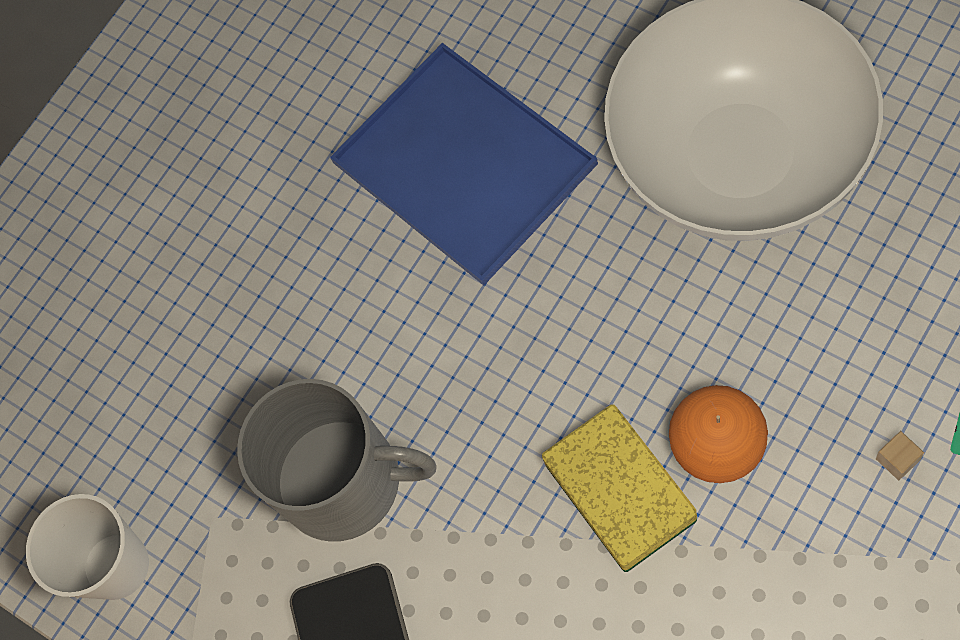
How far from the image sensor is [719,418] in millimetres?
976

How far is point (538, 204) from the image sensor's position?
3.700 feet

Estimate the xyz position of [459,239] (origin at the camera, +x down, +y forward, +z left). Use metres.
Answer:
(-0.062, 1.127, 0.016)

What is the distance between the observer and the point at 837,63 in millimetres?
1090

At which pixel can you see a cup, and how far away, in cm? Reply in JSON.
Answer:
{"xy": [85, 550], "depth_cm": 107.6}

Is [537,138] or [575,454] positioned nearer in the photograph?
[575,454]

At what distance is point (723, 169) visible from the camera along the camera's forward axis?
1.114 metres

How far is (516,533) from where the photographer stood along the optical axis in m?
1.044

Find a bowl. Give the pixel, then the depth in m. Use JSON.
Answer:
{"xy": [743, 116], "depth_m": 1.127}

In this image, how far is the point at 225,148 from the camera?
3.905ft

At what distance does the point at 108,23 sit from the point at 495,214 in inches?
15.34

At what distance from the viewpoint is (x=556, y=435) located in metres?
1.064

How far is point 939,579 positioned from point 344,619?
0.409 m

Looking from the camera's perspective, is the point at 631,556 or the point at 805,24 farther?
the point at 805,24

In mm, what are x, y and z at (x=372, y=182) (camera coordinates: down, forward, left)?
(-108, 1156, 85)

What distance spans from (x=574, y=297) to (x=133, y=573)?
0.377m

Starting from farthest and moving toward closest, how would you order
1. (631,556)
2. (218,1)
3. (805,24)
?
(218,1)
(805,24)
(631,556)

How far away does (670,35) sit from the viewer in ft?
3.640

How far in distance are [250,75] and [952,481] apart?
0.635m
